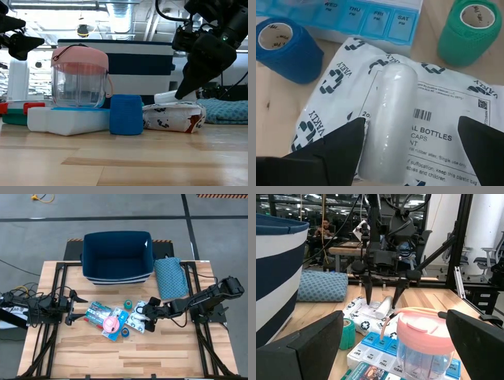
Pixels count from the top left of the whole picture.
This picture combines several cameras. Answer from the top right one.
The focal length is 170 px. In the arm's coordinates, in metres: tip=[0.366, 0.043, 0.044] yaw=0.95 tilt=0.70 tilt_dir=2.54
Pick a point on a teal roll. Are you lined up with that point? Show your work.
Teal roll: pixel (470, 31)
Going straight down, the gripper lands at: (412, 122)
Error right in the picture: about 0.052 m
Error up in the picture: about 0.077 m
Picture right, in the arm's axes = (cos(yaw), sin(yaw)) = (cos(0.95), sin(0.95)) = (0.582, 0.813)
Picture up, in the arm's axes = (-sin(yaw), cos(yaw)) = (-0.813, 0.582)
Move = error right * picture right + error up * picture up = 0.052 * (0.582, 0.813) + 0.077 * (-0.813, 0.582) = (-0.032, 0.087) m
Target = tip + move = (0.366, 0.043) + (-0.032, 0.087) = (0.334, 0.130) m
Distance to move = sqrt((-0.032)^2 + 0.087^2) = 0.093 m
Lined up (within 0.02 m)? 0.093 >= 0.02, so no
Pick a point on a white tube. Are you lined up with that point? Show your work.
White tube: pixel (387, 119)
Going straight down, the gripper lands at: (412, 122)
Error right in the picture: about -0.016 m
Error up in the picture: about 0.001 m
Picture right, in the arm's axes = (cos(yaw), sin(yaw)) = (cos(0.95), sin(0.95)) = (0.582, 0.813)
Picture up, in the arm's axes = (-sin(yaw), cos(yaw)) = (-0.813, 0.582)
Move = error right * picture right + error up * picture up = -0.016 * (0.582, 0.813) + 0.001 * (-0.813, 0.582) = (-0.010, -0.012) m
Target = tip + move = (0.366, 0.043) + (-0.010, -0.012) = (0.356, 0.031) m
Distance to move = sqrt((-0.010)^2 + (-0.012)^2) = 0.016 m
Lined up (within 0.02 m)? 0.016 < 0.02, so yes
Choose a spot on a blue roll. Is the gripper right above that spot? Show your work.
Blue roll: pixel (281, 49)
Going straight down, the gripper lands at: (412, 122)
Error right in the picture: about -0.106 m
Error up in the picture: about 0.062 m
Picture right, in the arm's axes = (cos(yaw), sin(yaw)) = (cos(0.95), sin(0.95)) = (0.582, 0.813)
Picture up, in the arm's axes = (-sin(yaw), cos(yaw)) = (-0.813, 0.582)
Move = error right * picture right + error up * picture up = -0.106 * (0.582, 0.813) + 0.062 * (-0.813, 0.582) = (-0.112, -0.050) m
Target = tip + move = (0.366, 0.043) + (-0.112, -0.050) = (0.254, -0.007) m
Distance to move = sqrt((-0.112)^2 + (-0.050)^2) = 0.123 m
Lined up (within 0.02 m)? 0.123 >= 0.02, so no
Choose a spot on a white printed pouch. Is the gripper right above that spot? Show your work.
White printed pouch: pixel (437, 128)
Going straight down, the gripper lands at: (412, 122)
Error right in the picture: about 0.019 m
Error up in the picture: about -0.002 m
Picture right, in the arm's axes = (cos(yaw), sin(yaw)) = (cos(0.95), sin(0.95)) = (0.582, 0.813)
Picture up, in the arm's axes = (-sin(yaw), cos(yaw)) = (-0.813, 0.582)
Move = error right * picture right + error up * picture up = 0.019 * (0.582, 0.813) + (-0.002) * (-0.813, 0.582) = (0.013, 0.014) m
Target = tip + move = (0.366, 0.043) + (0.013, 0.014) = (0.379, 0.057) m
Distance to move = sqrt(0.013^2 + 0.014^2) = 0.019 m
Lined up (within 0.02 m)? 0.019 < 0.02, so yes
